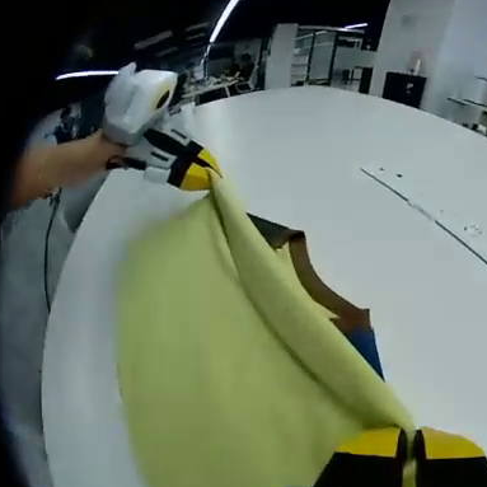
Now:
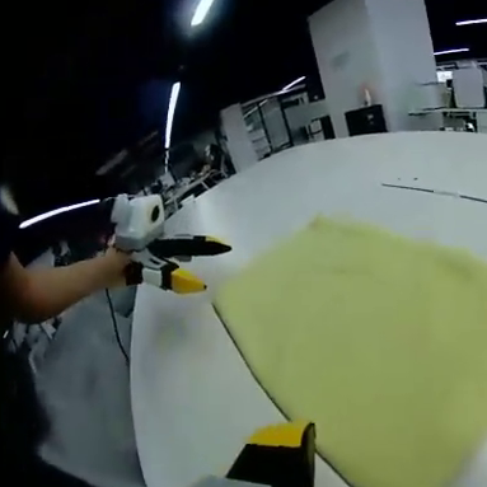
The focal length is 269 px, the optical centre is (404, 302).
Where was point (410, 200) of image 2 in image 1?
[374, 202]
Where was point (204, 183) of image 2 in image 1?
[227, 89]
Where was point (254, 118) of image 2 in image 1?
[305, 44]
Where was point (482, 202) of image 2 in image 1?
[456, 241]
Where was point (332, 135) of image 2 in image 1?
[366, 89]
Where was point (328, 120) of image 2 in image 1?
[370, 72]
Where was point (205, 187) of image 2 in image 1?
[226, 93]
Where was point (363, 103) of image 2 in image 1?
[409, 70]
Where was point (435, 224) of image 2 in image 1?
[381, 251]
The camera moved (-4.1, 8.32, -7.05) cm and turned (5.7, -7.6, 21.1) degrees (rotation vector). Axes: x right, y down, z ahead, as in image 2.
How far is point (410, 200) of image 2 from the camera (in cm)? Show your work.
Same point in image 1: (374, 202)
Lens distortion: too large to triangulate
Depth: about 41.0 cm
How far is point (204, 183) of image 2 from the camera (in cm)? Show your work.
Same point in image 1: (227, 89)
Lens distortion: too large to triangulate
Depth: about 339.1 cm
